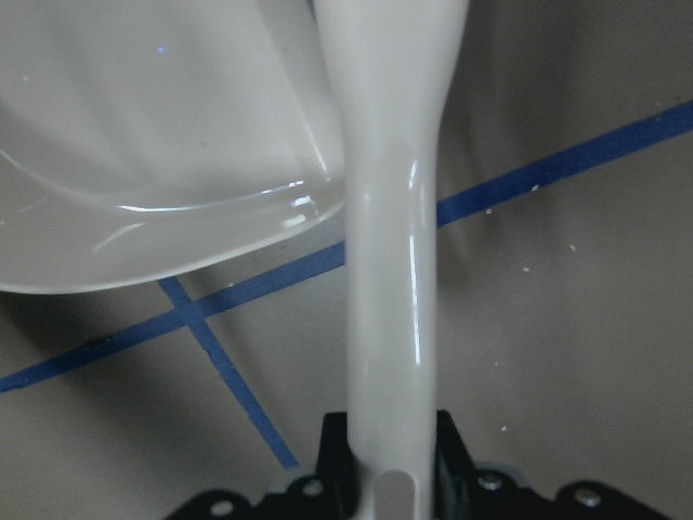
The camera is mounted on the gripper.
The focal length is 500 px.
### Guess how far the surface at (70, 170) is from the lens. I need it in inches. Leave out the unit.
8.1

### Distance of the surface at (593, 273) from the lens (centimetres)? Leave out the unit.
19.4

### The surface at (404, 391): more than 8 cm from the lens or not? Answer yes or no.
Yes

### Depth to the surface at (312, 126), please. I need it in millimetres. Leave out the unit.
186

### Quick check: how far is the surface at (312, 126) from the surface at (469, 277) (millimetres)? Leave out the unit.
86

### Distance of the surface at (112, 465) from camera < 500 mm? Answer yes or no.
Yes

